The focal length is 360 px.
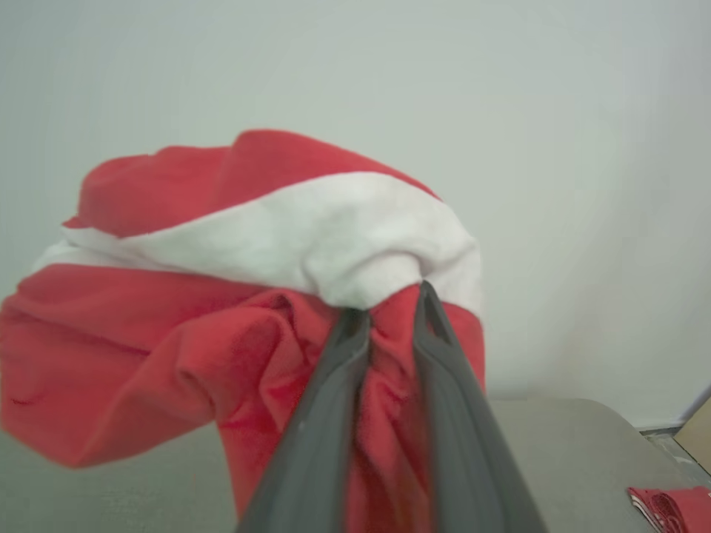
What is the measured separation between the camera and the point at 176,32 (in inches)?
15.19

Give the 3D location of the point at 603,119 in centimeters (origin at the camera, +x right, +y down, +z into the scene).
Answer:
(37.8, -22.6, 51.4)

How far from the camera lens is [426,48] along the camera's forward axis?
43.3 cm

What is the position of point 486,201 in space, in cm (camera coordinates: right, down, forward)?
(20.3, -10.1, 54.2)

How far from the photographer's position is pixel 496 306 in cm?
64.9

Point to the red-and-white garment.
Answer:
(207, 222)

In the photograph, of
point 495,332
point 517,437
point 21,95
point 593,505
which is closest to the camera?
point 21,95

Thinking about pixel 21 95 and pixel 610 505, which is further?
pixel 610 505

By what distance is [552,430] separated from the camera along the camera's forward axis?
0.592m

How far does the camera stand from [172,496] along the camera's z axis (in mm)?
368

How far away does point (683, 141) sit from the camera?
0.549 metres

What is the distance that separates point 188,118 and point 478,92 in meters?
0.361

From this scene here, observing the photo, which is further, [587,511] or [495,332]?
[495,332]

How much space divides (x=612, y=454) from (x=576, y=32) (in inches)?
26.44

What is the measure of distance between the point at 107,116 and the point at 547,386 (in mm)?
934

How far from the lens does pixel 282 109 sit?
0.436 m

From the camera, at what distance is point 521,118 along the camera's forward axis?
1.618 feet

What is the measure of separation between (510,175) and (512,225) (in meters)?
0.081
